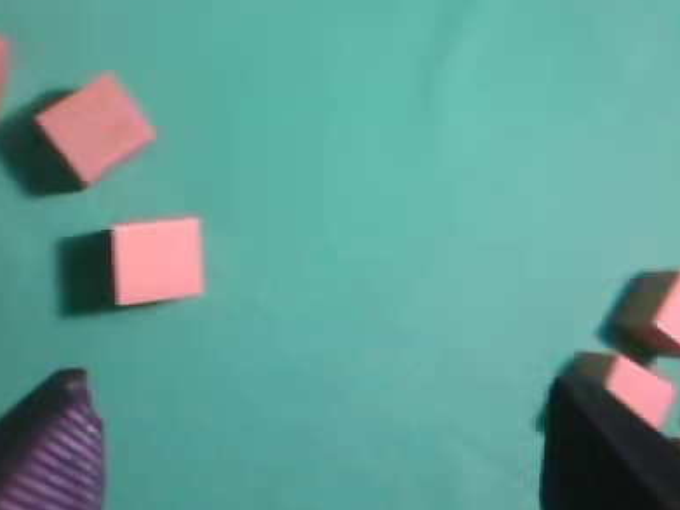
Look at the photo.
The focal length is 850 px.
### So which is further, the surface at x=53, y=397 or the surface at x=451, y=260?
the surface at x=451, y=260

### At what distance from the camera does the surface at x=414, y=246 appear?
about 371 millimeters

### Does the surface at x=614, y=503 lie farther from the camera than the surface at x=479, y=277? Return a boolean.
false

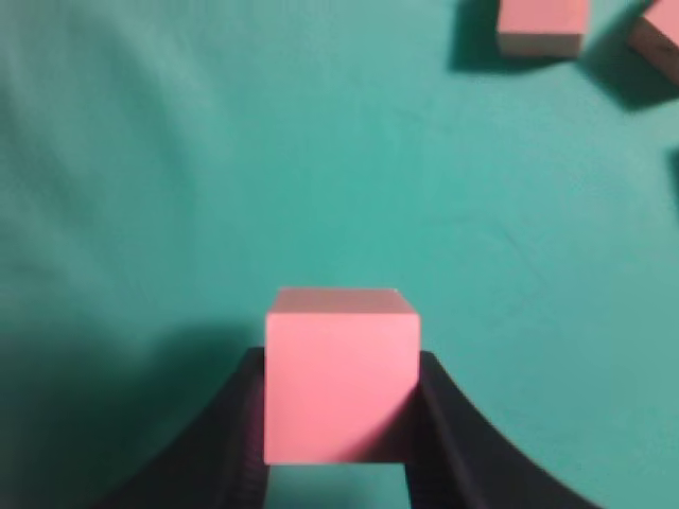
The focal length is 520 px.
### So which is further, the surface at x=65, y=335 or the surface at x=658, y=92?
the surface at x=65, y=335

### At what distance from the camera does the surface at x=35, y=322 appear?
about 323 millimeters

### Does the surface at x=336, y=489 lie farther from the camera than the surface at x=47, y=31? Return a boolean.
false

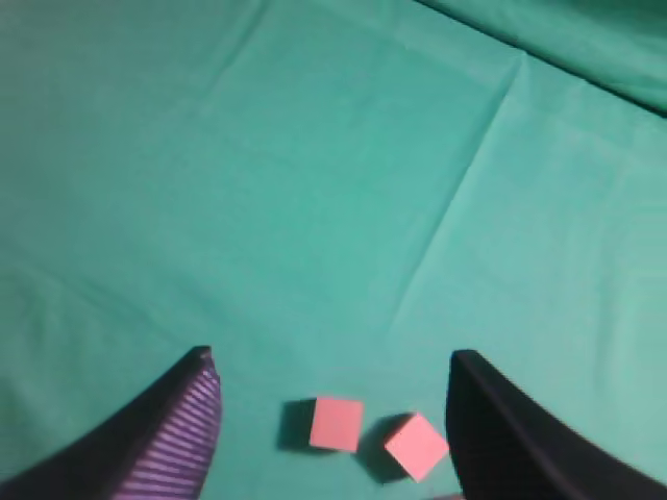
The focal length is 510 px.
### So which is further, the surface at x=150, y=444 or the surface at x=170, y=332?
the surface at x=170, y=332

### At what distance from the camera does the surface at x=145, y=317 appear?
about 370 millimeters

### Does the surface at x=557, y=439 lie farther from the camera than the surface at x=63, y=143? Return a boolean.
false

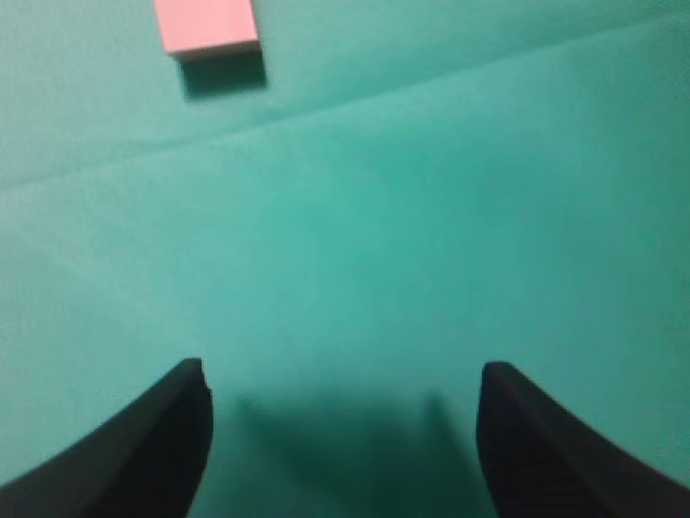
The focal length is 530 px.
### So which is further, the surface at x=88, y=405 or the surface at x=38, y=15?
the surface at x=88, y=405

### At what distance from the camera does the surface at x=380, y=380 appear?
about 217 millimeters

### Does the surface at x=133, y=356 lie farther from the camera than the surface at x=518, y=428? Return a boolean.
true

